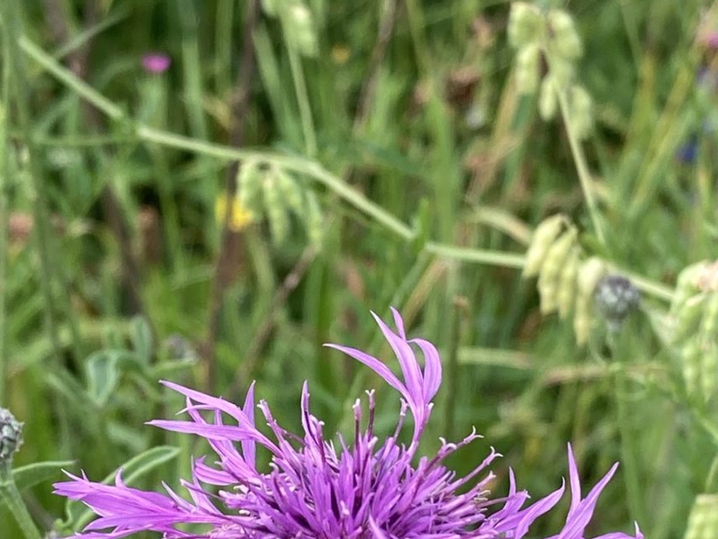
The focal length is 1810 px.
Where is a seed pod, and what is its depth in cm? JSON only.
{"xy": [558, 269], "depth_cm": 25.0}
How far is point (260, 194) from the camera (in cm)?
27.3
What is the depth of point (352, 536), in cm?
18.7
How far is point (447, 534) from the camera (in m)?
0.188
